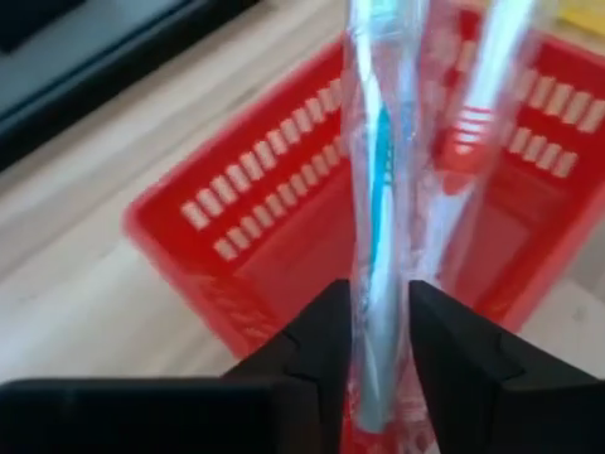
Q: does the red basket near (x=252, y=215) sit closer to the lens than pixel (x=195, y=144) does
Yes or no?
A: Yes
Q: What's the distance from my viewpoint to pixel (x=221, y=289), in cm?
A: Along the camera's viewing axis, pixel (x=221, y=289) is 15 cm out.
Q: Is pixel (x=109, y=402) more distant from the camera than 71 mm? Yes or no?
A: No
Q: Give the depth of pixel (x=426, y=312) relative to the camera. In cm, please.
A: Pixel (x=426, y=312) has a depth from the camera of 8 cm.
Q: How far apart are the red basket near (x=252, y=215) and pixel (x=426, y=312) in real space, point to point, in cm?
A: The segment joining the red basket near (x=252, y=215) and pixel (x=426, y=312) has a length of 10 cm.
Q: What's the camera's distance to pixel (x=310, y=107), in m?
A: The camera sees pixel (x=310, y=107) at a depth of 0.16 m.
